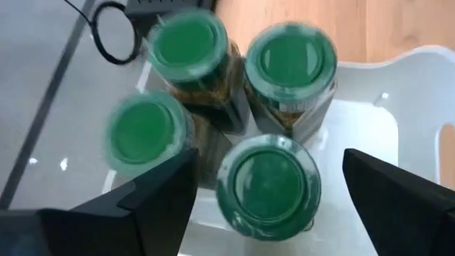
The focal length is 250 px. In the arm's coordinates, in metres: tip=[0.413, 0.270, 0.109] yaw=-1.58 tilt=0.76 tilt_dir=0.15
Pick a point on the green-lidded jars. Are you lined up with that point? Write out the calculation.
Green-lidded jars: pixel (267, 179)
Going straight down, the gripper lands at: (273, 162)
Error right in the picture ~ -0.002 m
Error up in the picture ~ -0.008 m
Picture right, in the arm's axes = (cos(yaw), sin(yaw)) = (cos(-1.58), sin(-1.58)) = (-0.009, -1.000)
Picture up, in the arm's axes = (-sin(yaw), cos(yaw)) = (1.000, -0.009)
Move = error right * picture right + error up * picture up = -0.002 * (-0.009, -1.000) + (-0.008) * (1.000, -0.009) = (-0.008, 0.002) m
Target = tip + move = (0.413, 0.270) + (-0.008, 0.002) = (0.405, 0.272) m
Distance to move = sqrt((-0.008)**2 + 0.002**2) = 0.008 m
Lined up (within 0.02 m)? 0.008 < 0.02, so yes
